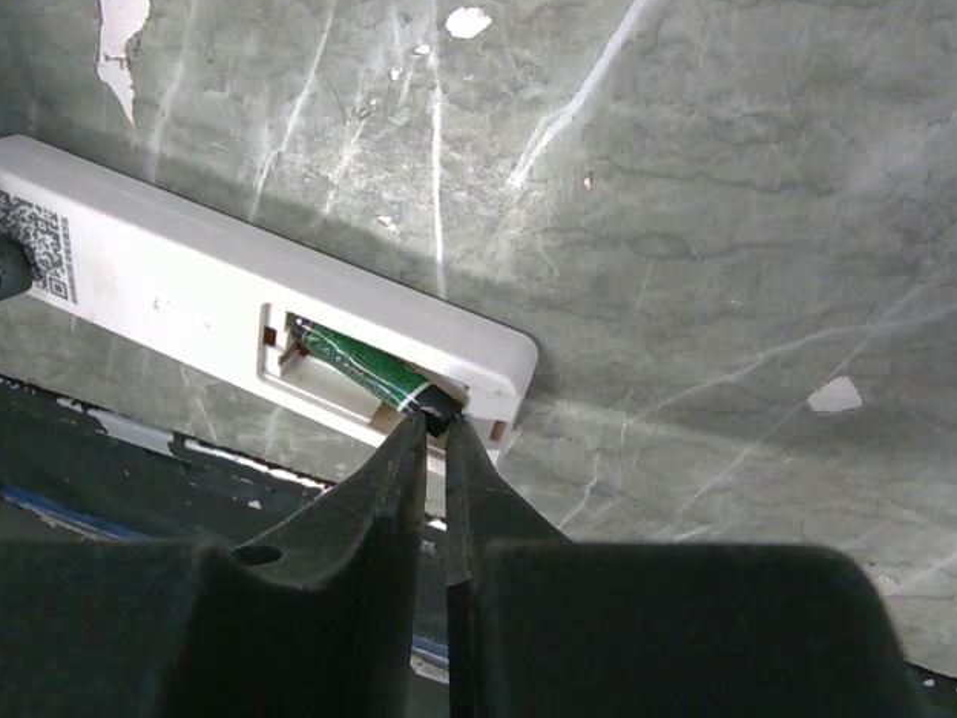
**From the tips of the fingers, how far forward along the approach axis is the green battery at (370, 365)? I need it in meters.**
0.011 m

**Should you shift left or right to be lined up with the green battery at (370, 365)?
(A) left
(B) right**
A

